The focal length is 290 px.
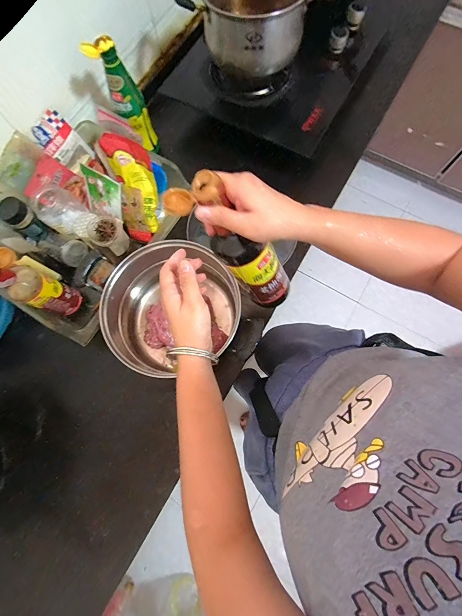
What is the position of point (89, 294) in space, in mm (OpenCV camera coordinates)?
(-321, -32, 656)

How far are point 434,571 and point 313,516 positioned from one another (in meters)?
0.090

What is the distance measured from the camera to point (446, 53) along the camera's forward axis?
110.6 cm

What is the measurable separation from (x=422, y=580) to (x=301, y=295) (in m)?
1.310

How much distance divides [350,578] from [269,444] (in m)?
0.268

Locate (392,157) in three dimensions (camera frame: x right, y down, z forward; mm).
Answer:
(876, -816, 1563)

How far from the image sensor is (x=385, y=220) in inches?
13.09

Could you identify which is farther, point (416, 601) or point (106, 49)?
point (106, 49)

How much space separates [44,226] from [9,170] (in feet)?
0.372

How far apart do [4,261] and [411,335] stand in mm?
1557

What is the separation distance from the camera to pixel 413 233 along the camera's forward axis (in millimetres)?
332

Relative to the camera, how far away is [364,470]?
0.224 m

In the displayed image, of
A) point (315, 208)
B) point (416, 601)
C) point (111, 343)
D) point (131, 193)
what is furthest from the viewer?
point (131, 193)

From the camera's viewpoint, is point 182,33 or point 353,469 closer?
point 353,469

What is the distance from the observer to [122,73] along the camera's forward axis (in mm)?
578

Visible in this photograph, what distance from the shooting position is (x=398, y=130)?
1.445 metres

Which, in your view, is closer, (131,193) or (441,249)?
(441,249)

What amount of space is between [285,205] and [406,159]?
1.671 metres

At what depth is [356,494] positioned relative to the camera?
21.5 cm

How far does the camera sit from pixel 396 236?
0.329 metres

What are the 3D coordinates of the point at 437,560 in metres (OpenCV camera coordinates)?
(0.123, 0.151, 0.172)

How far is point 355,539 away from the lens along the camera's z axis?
0.646ft

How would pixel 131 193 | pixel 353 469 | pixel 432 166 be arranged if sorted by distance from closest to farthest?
pixel 353 469 < pixel 131 193 < pixel 432 166
